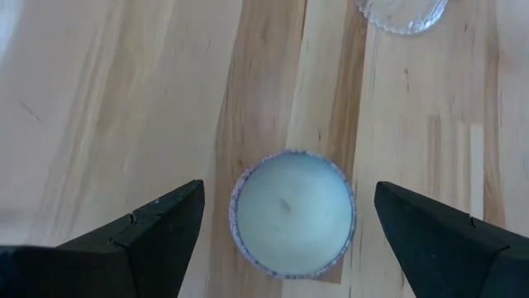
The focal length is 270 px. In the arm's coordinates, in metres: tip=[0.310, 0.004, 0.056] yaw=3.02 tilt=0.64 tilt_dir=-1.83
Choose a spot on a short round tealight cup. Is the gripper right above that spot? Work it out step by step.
Short round tealight cup: pixel (291, 212)
Where the gripper would land: (282, 203)
Gap right in the image ≈ 0.004 m
Gap up in the image ≈ -0.003 m
Image right, in the arm's axes = (cos(yaw), sin(yaw)) = (cos(3.02), sin(3.02)) = (-0.993, 0.121)
Image up, in the arm's axes = (-sin(yaw), cos(yaw)) = (-0.121, -0.993)
Move = gap right × image right + gap up × image up = 0.004 × (-0.993, 0.121) + (-0.003) × (-0.121, -0.993) = (-0.004, 0.003) m
Target = tip + move = (0.310, 0.004) + (-0.004, 0.003) = (0.306, 0.007) m
Length of the move = √((-0.004)² + 0.003²) = 0.005 m
Lined up (within 0.02 m)? 0.005 < 0.02, so yes
